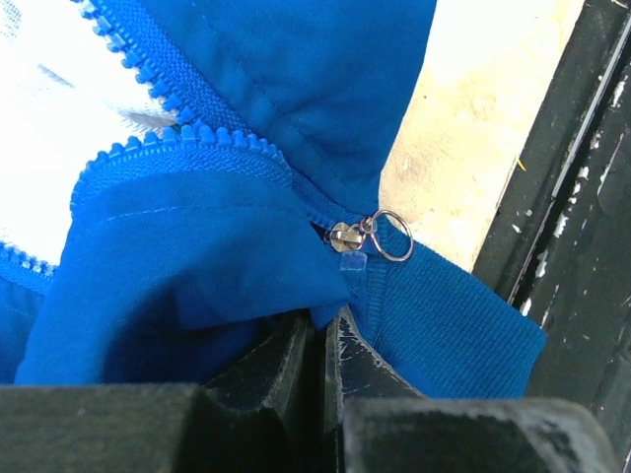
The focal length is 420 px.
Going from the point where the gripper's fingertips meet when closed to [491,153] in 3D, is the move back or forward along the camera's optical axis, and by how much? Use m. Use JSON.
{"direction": "forward", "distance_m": 0.026}

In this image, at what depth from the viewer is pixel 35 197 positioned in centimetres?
13.2

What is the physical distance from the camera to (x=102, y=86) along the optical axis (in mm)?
109

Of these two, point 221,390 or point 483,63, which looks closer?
point 221,390

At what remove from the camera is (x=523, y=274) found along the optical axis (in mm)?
165

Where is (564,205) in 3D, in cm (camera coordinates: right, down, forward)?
(10.4, -1.3, 16.9)

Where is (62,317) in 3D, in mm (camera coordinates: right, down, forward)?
(-45, 15, 78)

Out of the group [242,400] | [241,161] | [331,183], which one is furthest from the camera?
[331,183]

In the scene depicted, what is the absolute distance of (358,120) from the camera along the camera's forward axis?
0.115 meters

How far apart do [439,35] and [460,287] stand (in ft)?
0.367

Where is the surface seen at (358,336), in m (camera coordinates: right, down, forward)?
(0.011, 0.026, 0.107)

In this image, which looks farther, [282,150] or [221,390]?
[282,150]

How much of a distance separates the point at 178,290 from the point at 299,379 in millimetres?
29

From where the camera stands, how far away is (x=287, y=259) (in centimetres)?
9.3

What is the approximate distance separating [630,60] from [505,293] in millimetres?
123

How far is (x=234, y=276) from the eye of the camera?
0.085 metres

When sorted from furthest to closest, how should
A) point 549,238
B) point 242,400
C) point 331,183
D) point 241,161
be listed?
point 549,238 → point 331,183 → point 241,161 → point 242,400

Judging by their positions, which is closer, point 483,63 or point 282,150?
point 282,150

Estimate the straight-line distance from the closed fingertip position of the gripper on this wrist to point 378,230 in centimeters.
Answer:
3.5

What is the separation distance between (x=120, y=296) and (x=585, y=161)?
0.183 meters

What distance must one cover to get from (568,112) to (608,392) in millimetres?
117

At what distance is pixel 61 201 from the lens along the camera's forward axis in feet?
0.428

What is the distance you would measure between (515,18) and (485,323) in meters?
0.139

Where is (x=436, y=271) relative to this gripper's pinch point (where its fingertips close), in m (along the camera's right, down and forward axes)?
(0.042, -0.014, 0.004)

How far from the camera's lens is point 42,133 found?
13.2 cm

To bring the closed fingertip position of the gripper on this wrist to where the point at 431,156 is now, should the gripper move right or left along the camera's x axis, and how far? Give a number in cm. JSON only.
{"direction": "right", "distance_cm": 4.6}

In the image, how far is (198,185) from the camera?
8.8 centimetres
